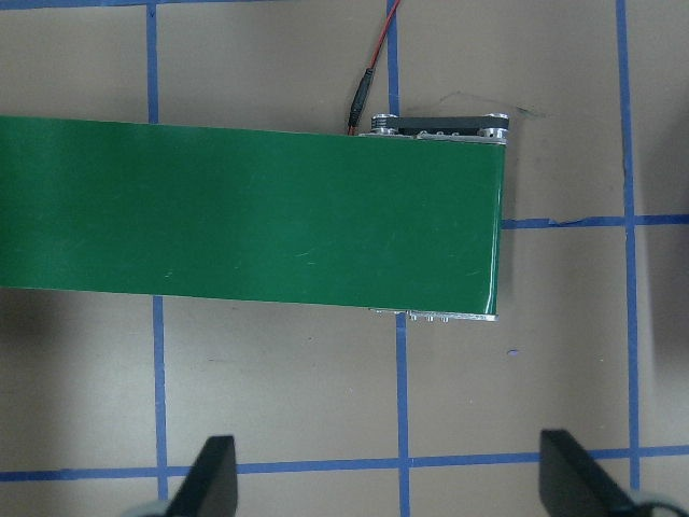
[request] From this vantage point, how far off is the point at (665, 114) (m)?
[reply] 0.517 m
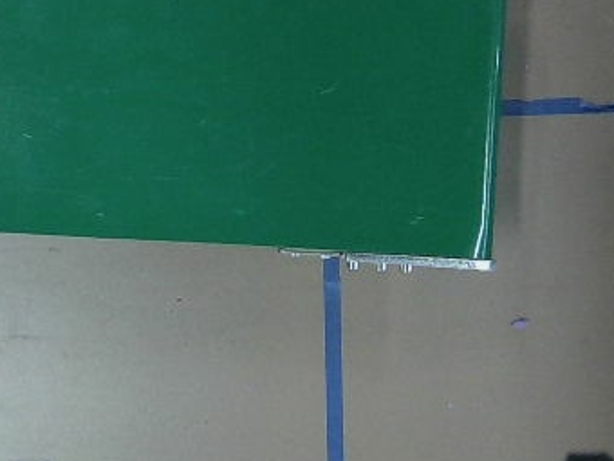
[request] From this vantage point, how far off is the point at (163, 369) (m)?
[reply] 0.512 m
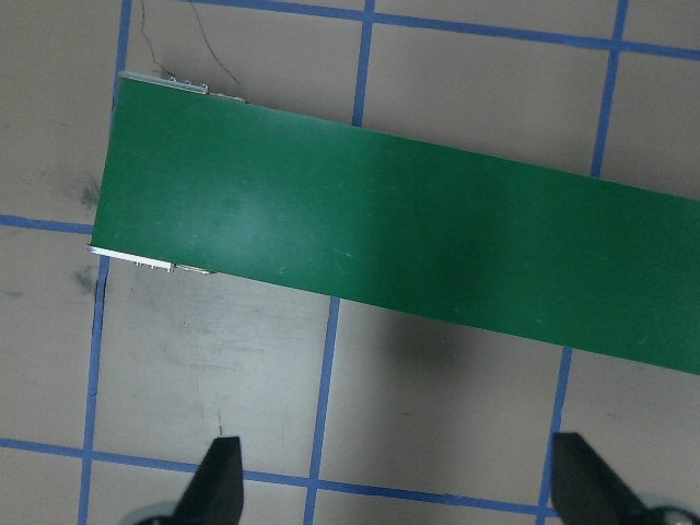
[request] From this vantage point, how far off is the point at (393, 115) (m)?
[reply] 0.506 m
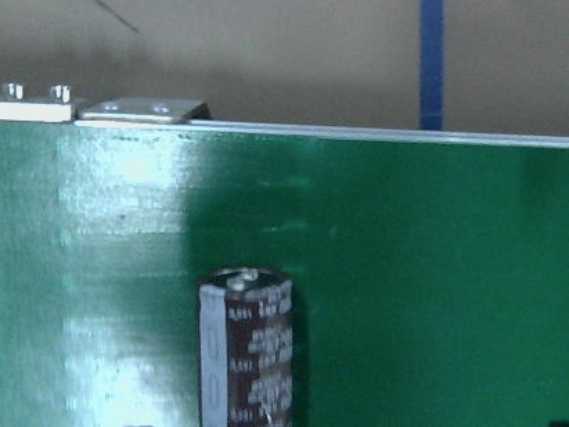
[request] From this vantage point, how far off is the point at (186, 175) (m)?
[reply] 0.206 m
